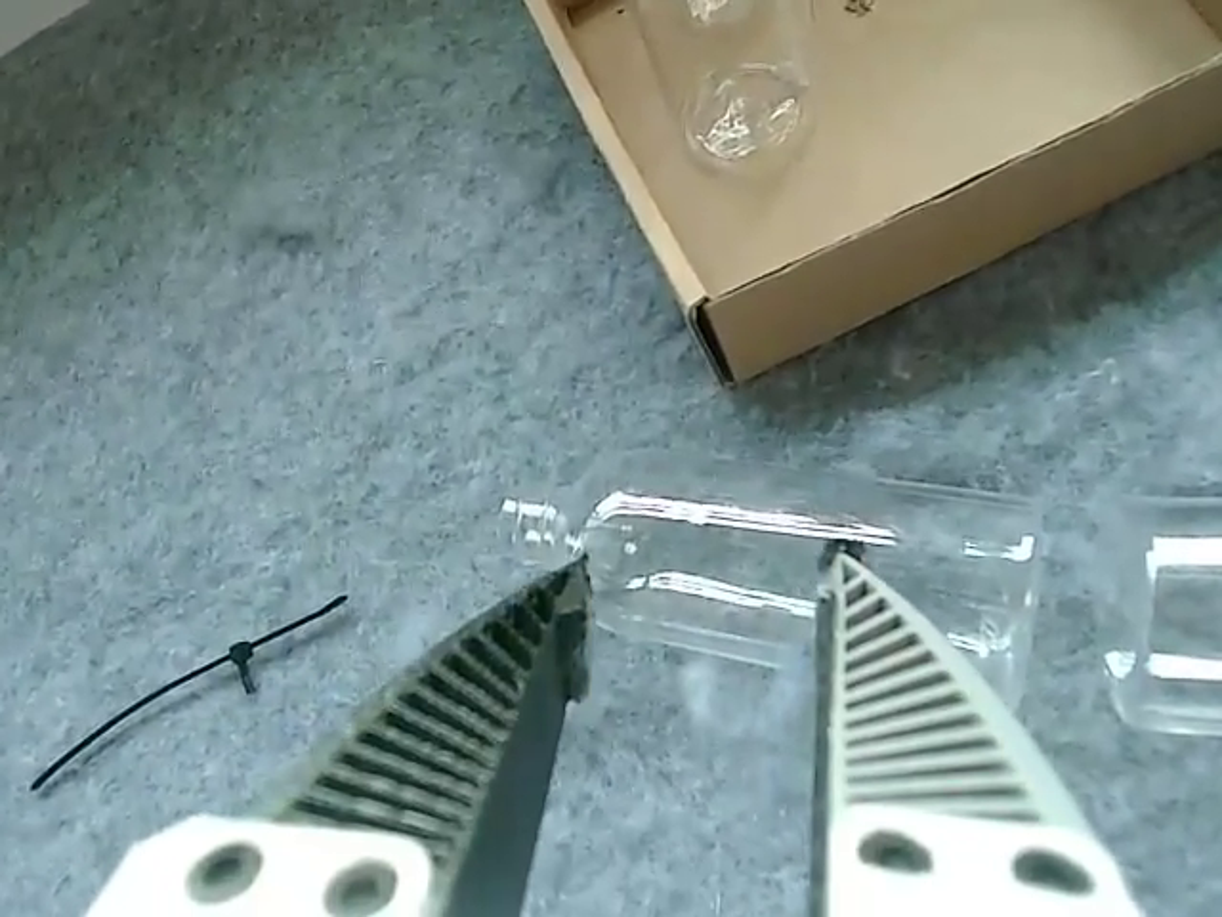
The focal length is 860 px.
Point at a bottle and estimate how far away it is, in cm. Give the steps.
Location: (707, 549)
Opposite edges: (502, 522), (1035, 603)
Size in pixels = sqrt((1035 - 502)**2 + (603 - 522)**2) = 539 px
Physical size ~ 12.6 cm
Distance from the camera = focal length * physical size / size in pixels = 860 * 12.6 / 539 = 20.1 cm
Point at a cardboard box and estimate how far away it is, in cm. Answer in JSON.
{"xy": [982, 123], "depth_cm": 22.0}
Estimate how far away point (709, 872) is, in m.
0.18
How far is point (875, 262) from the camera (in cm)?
18.5
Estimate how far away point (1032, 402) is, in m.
0.20
